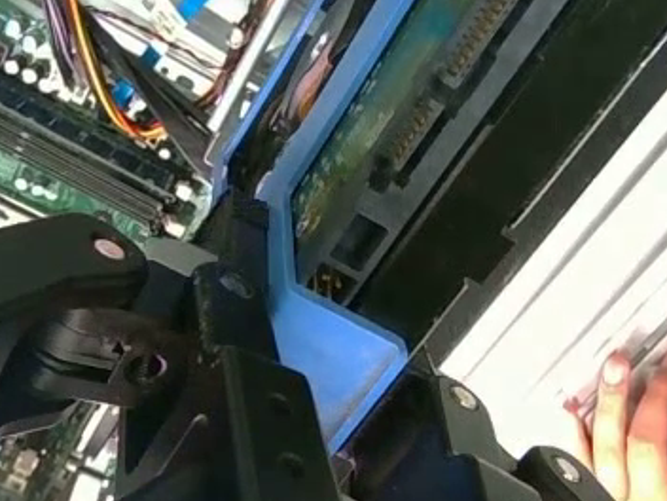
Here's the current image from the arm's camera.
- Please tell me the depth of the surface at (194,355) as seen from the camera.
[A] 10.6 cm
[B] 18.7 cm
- [A] 10.6 cm
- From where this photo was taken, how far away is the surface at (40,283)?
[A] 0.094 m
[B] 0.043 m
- [A] 0.094 m
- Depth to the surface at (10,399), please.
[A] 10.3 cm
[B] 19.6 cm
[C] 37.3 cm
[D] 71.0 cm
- [A] 10.3 cm
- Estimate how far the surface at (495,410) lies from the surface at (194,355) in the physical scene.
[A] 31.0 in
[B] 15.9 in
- [B] 15.9 in
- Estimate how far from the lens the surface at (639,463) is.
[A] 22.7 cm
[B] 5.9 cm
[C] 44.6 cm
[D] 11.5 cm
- [C] 44.6 cm
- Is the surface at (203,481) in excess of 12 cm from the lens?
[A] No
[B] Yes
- [A] No
